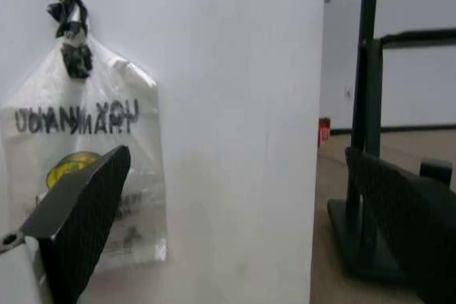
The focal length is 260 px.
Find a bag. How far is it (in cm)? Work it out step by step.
Pixel: (61, 121)
Endpoints: (5, 151), (160, 139)
Size in the image = √((160 − 5)² + (151 − 139)²) = 155 px
True size ≈ 31.3 cm
Depth = focal length × true size / size in the image = 260 × 31.3 / 155 = 52.5 cm
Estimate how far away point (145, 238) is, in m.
0.574
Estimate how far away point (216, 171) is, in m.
0.583
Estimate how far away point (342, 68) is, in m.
2.352
